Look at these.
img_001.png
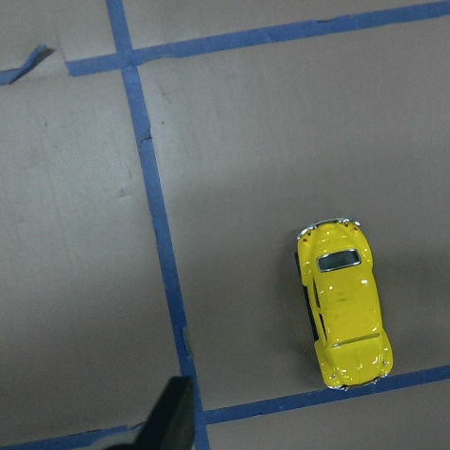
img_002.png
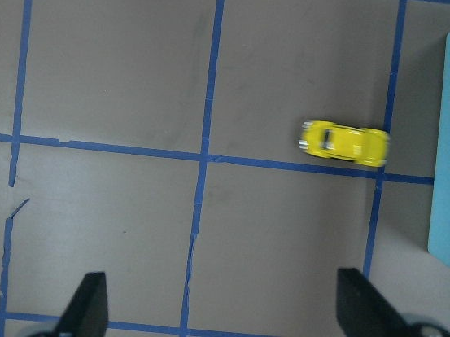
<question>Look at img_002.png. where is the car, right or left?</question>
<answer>right</answer>
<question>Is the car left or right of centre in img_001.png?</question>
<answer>right</answer>
